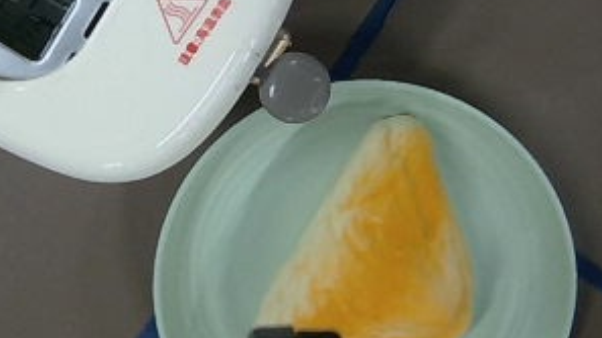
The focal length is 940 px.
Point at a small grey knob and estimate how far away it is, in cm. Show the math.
Pixel: (294, 83)
Edge pixels: (272, 112), (322, 62)
Size in pixels = √((322 - 272)² + (112 - 62)²) = 71 px
Actual size ≈ 2.3 cm
Depth = focal length · actual size / size in pixels = 940 · 2.3 / 71 = 30.5 cm
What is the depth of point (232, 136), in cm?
42.9
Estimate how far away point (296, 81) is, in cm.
30.9
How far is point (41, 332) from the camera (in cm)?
46.1
